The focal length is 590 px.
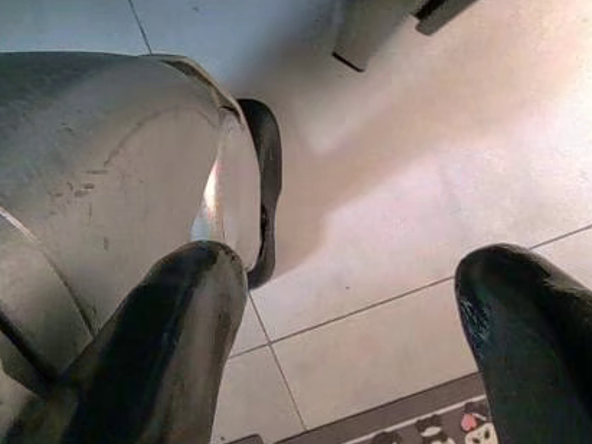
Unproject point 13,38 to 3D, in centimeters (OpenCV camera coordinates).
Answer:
(-28.0, -18.2, 57.3)

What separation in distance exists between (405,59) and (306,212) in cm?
18.3

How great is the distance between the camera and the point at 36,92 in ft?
0.409

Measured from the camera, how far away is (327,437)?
2.121 ft

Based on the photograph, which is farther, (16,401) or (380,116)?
(380,116)

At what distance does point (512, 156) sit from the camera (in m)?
0.584

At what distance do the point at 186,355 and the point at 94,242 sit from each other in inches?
1.91

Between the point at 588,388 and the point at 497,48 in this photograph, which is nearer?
the point at 588,388

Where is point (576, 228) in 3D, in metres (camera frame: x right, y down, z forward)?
(0.289, 0.007, 0.597)

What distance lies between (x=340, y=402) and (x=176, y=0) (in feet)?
1.490

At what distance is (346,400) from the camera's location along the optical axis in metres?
0.644

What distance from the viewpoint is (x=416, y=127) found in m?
0.584

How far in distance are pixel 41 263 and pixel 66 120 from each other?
3.9cm

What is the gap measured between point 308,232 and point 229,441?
0.258 m

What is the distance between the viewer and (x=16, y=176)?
3.96 inches

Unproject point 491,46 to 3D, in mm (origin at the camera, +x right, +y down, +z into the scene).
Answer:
(192, -172, 565)

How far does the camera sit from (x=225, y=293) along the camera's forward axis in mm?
92

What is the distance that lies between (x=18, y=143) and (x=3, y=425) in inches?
2.08

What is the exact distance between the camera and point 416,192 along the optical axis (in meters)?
0.596

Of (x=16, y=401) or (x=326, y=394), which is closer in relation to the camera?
(x=16, y=401)

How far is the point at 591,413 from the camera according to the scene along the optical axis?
63 mm
